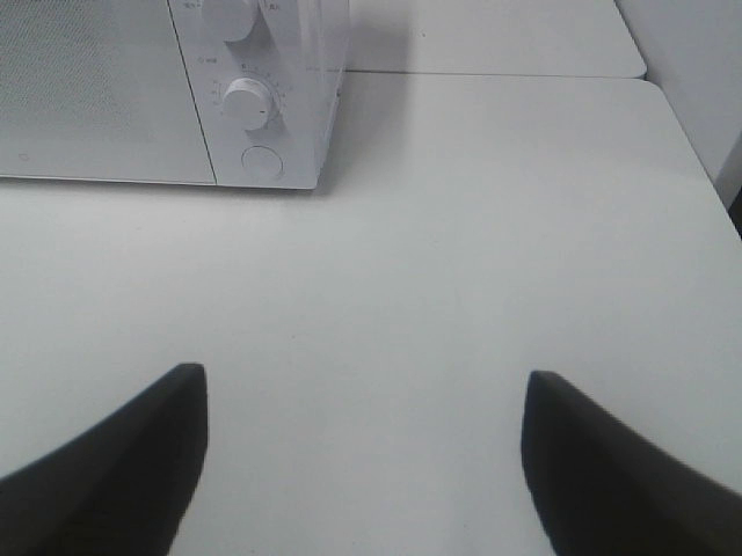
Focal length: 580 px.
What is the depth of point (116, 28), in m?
0.43
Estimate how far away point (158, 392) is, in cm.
10.5
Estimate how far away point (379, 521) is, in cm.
33.8
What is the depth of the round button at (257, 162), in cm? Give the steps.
Physical span ≈ 3.5 cm
Endpoints: (242, 162), (282, 162)
Span in the image = 282 − 242 = 40 px
Depth = focal length × physical span / span in the image = 580 × 3.5 / 40 = 50.8 cm
